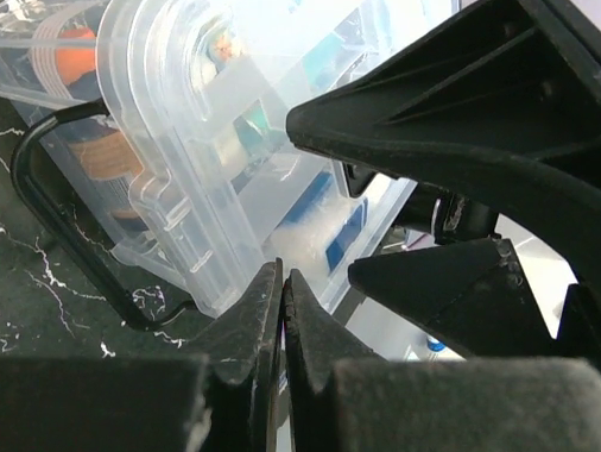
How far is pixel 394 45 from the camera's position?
0.773 feet

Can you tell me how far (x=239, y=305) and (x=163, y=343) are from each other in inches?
9.80

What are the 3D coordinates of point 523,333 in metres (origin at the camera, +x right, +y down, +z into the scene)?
(0.089, 0.043, 0.188)

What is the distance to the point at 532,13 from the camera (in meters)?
0.12

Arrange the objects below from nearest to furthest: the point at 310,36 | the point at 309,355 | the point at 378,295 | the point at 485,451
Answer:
the point at 485,451 < the point at 309,355 < the point at 310,36 < the point at 378,295

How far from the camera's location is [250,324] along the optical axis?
92 millimetres

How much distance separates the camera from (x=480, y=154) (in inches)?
4.30

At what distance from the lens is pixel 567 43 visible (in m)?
0.11

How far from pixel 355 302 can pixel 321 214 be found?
0.39 metres

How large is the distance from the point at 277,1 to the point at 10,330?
8.20 inches

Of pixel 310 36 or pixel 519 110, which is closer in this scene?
pixel 519 110

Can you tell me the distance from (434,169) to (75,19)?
132mm

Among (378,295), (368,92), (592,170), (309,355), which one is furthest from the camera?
(378,295)

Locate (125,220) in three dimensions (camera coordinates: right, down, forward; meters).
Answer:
(-0.094, -0.003, 0.247)

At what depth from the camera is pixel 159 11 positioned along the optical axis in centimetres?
12.2

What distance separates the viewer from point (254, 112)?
0.16 metres

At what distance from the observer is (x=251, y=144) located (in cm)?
16.1

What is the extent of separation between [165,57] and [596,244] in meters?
0.11

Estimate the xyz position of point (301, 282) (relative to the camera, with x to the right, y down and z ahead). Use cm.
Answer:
(0.0, 1.4, 12.1)

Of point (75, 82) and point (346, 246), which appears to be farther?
point (346, 246)

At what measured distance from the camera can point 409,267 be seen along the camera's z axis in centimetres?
22.1

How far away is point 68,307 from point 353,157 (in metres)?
0.20

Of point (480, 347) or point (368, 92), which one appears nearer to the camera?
point (368, 92)
